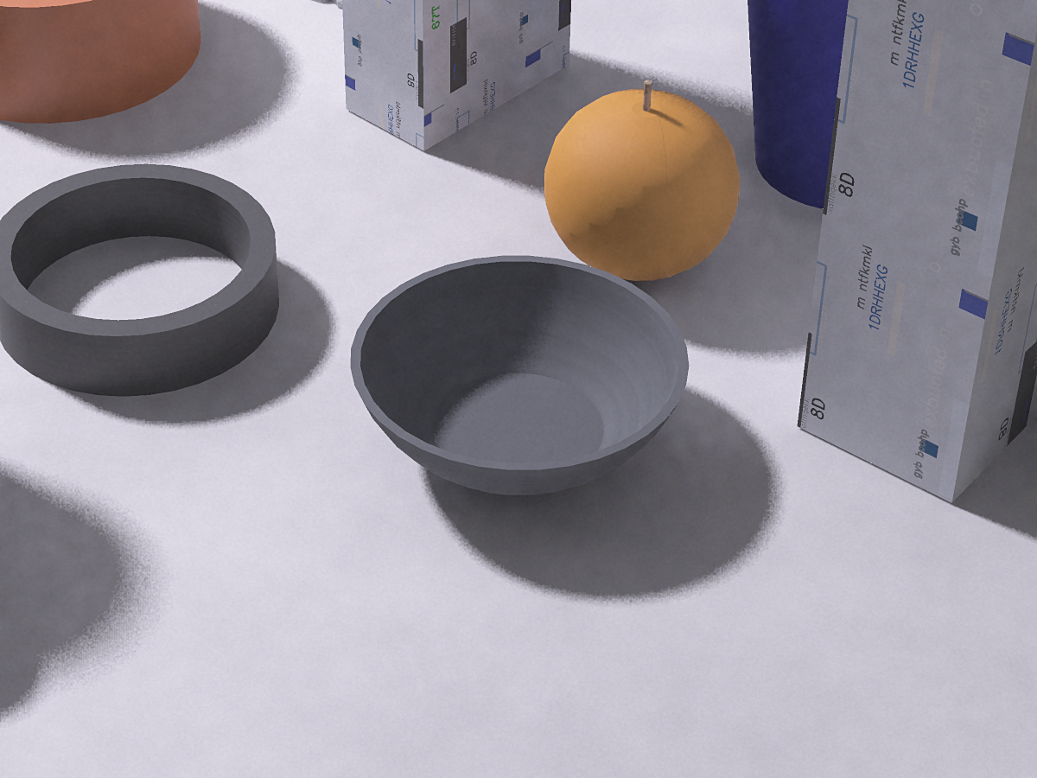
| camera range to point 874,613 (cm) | 68 |
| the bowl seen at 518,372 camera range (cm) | 75 |
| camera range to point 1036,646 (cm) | 67 |
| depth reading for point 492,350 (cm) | 75 |
